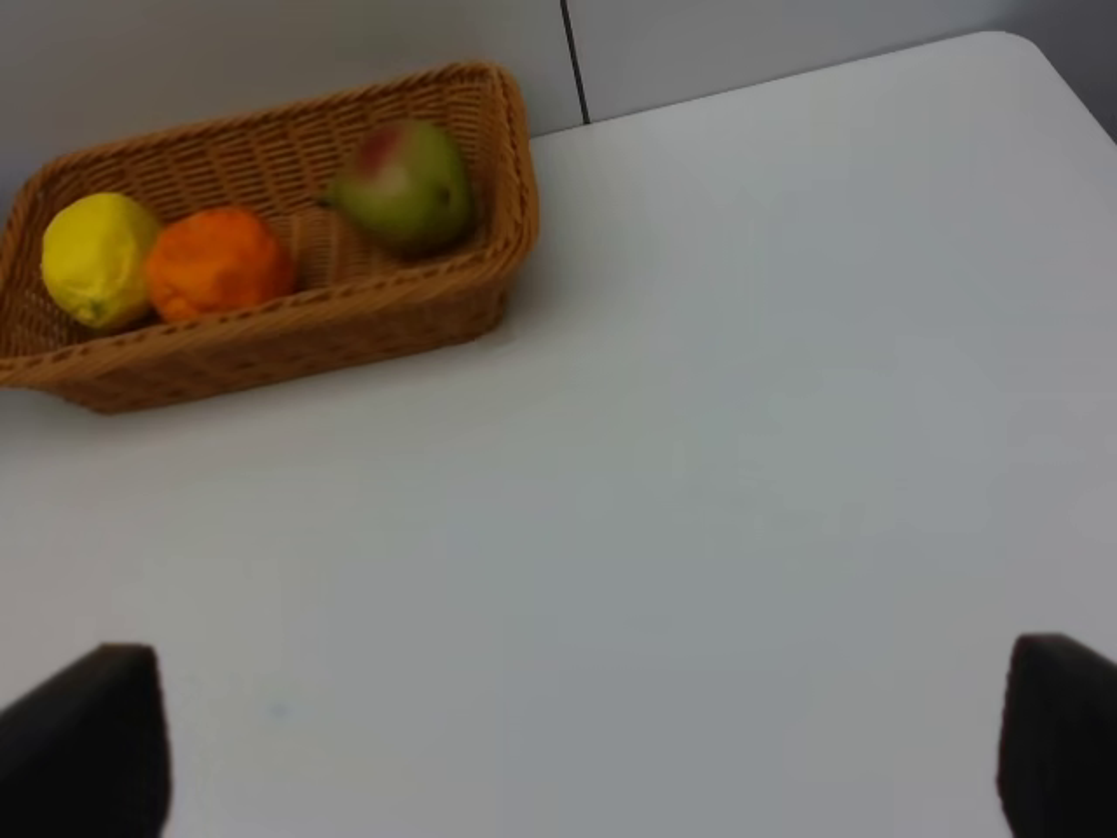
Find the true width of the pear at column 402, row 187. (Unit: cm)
Approx. 7.1 centimeters.
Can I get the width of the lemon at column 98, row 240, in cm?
Approx. 5.4 centimeters.
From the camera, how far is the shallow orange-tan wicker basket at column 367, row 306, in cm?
Approx. 49.4 centimeters.
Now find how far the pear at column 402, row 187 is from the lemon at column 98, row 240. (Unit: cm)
Approx. 16.4 centimeters.
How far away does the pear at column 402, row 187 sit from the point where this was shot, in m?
Approx. 0.547 meters.
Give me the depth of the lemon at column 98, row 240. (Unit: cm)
Approx. 55.9 centimeters.
